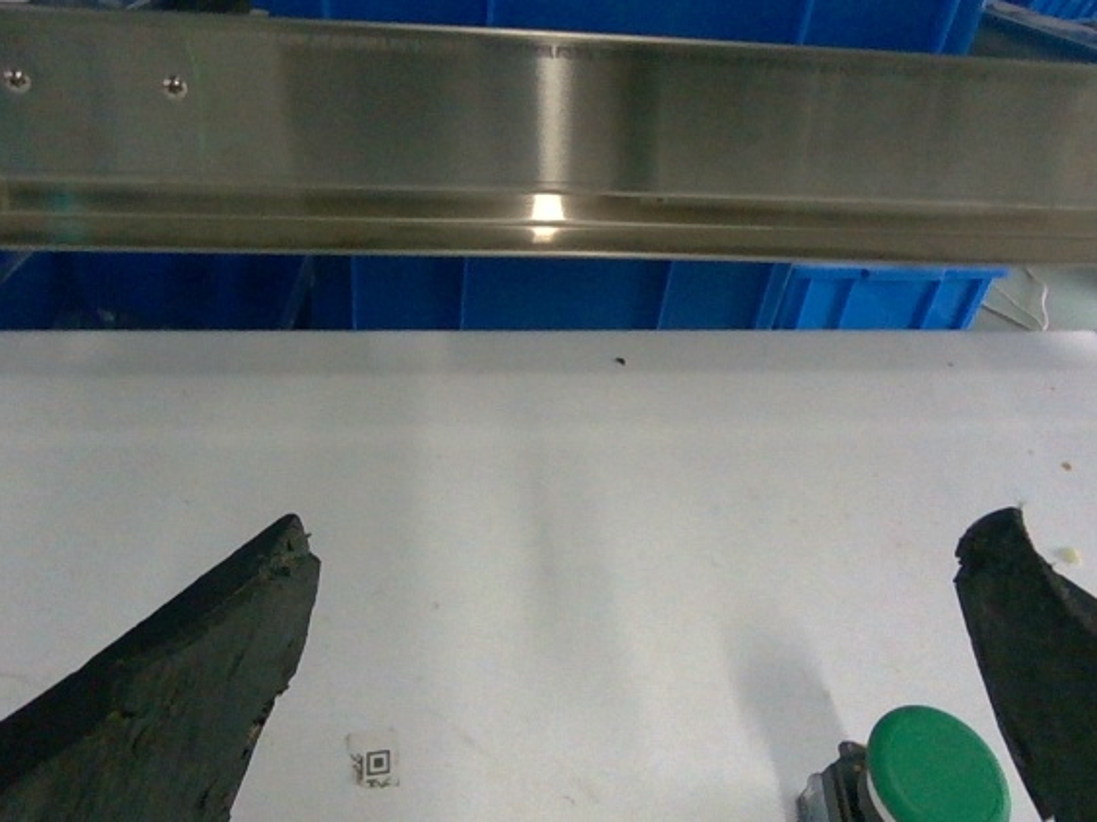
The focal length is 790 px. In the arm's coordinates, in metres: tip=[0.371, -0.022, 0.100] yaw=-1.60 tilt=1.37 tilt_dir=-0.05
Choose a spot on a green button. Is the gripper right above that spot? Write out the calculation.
Green button: at (934, 770)
Where the gripper would land: below the picture
Offset right in the picture ≈ 0.101 m
Offset up in the picture ≈ 0.025 m
Picture right, in the arm's axes = (cos(yaw), sin(yaw)) = (cos(-1.60), sin(-1.60)) = (-0.029, -1.000)
Picture up, in the arm's axes = (-sin(yaw), cos(yaw)) = (1.000, -0.029)
Move = offset right × picture right + offset up × picture up = 0.101 × (-0.029, -1.000) + 0.025 × (1.000, -0.029) = (0.022, -0.102) m
Goal = tip + move = (0.371, -0.022) + (0.022, -0.102) = (0.393, -0.124) m
Length of the move = √(0.022² + (-0.102)²) = 0.104 m
Lined up (within 0.02 m)? 0.104 ≥ 0.02, so no
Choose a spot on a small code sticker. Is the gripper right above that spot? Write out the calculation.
Small code sticker: at (377, 766)
Where the gripper would land: below the picture
Offset right in the picture ≈ -0.058 m
Offset up in the picture ≈ 0.048 m
Picture right, in the arm's axes = (cos(yaw), sin(yaw)) = (cos(-1.60), sin(-1.60)) = (-0.029, -1.000)
Picture up, in the arm's axes = (-sin(yaw), cos(yaw)) = (1.000, -0.029)
Move = offset right × picture right + offset up × picture up = -0.058 × (-0.029, -1.000) + 0.048 × (1.000, -0.029) = (0.050, 0.057) m
Goal = tip + move = (0.371, -0.022) + (0.050, 0.057) = (0.421, 0.035) m
Length of the move = √(0.050² + 0.057²) = 0.076 m
Lined up (within 0.02 m)? 0.076 ≥ 0.02, so no
